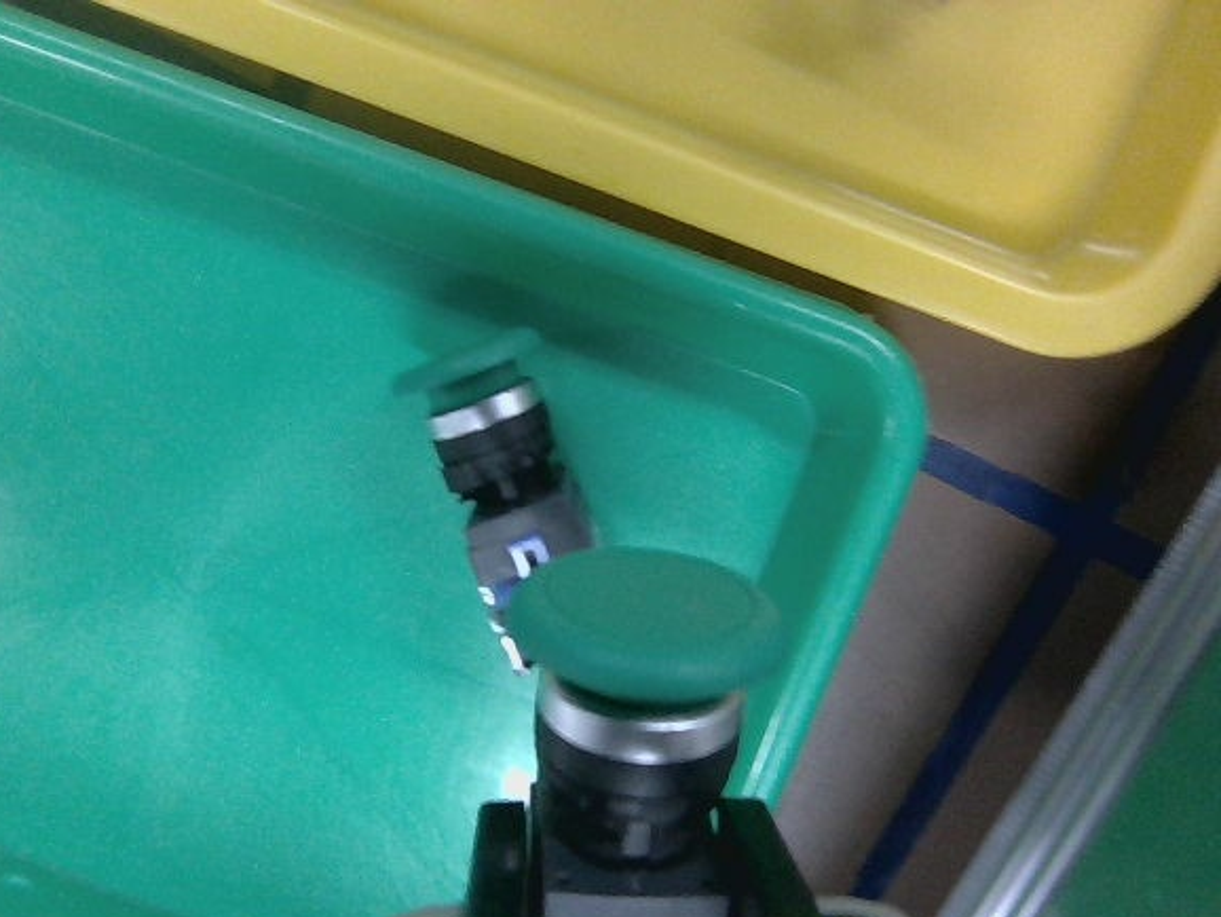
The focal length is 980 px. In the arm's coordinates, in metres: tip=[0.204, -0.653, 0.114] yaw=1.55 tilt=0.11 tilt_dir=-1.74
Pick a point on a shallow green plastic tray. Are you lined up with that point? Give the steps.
Shallow green plastic tray: at (199, 713)
Spot straight below the gripper: (621, 861)
Offset right in the image ≈ -0.125 m
Offset up in the image ≈ -0.011 m, after correcting for the viewing angle (in raw pixels, the point is above the landing spot)
Image right, in the arm's axes = (cos(yaw), sin(yaw)) = (cos(1.55), sin(1.55)) = (0.021, 1.000)
Image up, in the arm's axes = (-sin(yaw), cos(yaw)) = (-1.000, 0.021)
Move = offset right × image right + offset up × image up = -0.125 × (0.021, 1.000) + (-0.011) × (-1.000, 0.021) = (0.008, -0.125) m
Target = tip + move = (0.204, -0.653) + (0.008, -0.125) = (0.212, -0.778) m
Length of the move = √(0.008² + (-0.125)²) = 0.125 m
Lined up (within 0.02 m)? 0.125 ≥ 0.02, so no
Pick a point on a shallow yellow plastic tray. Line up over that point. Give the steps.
Shallow yellow plastic tray: at (993, 163)
Spot straight below the gripper: (621, 861)
Offset right in the image ≈ 0.091 m
Offset up in the image ≈ 0.133 m
Image right, in the arm's axes = (cos(yaw), sin(yaw)) = (cos(1.55), sin(1.55)) = (0.021, 1.000)
Image up, in the arm's axes = (-sin(yaw), cos(yaw)) = (-1.000, 0.021)
Move = offset right × image right + offset up × image up = 0.091 × (0.021, 1.000) + 0.133 × (-1.000, 0.021) = (-0.131, 0.094) m
Target = tip + move = (0.204, -0.653) + (-0.131, 0.094) = (0.073, -0.559) m
Length of the move = √((-0.131)² + 0.094²) = 0.161 m
Lined up before moving (within 0.02 m)? 0.161 ≥ 0.02, so no
